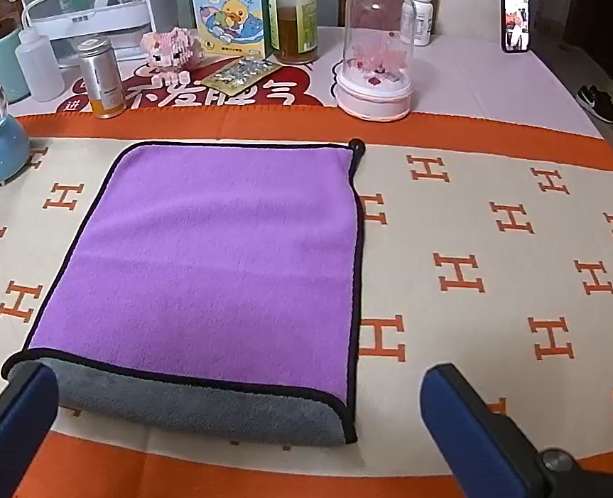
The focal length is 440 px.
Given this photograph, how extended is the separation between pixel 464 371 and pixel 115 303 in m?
0.316

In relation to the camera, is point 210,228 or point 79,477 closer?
point 79,477

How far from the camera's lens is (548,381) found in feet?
1.110

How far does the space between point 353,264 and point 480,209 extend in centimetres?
17.3

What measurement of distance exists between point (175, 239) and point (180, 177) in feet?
0.300

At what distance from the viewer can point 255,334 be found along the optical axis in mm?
359

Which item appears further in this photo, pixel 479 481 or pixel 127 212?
pixel 127 212

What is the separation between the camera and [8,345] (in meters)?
0.336

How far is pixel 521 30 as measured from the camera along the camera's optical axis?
2.353 ft

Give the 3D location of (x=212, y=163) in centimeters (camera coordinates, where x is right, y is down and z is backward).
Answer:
(-10.7, -10.0, -48.8)

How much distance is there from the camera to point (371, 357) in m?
0.354

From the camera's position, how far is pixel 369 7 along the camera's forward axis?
462 millimetres

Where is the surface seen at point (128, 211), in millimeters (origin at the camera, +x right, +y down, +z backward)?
(-191, -40, -439)

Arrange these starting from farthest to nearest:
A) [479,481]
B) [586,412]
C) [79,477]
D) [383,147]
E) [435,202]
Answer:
[383,147] > [435,202] > [586,412] > [79,477] > [479,481]

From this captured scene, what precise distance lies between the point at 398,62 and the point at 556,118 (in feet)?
0.989

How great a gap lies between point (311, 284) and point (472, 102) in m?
0.415

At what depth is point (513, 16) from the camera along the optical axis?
693mm

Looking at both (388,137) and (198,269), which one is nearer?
(198,269)

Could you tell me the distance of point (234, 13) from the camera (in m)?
0.612

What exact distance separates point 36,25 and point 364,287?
0.686m

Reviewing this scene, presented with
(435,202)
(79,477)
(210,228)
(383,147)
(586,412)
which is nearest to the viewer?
(79,477)

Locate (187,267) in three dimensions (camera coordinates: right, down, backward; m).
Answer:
(-0.112, 0.018, -0.398)

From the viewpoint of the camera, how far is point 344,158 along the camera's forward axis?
0.492 meters
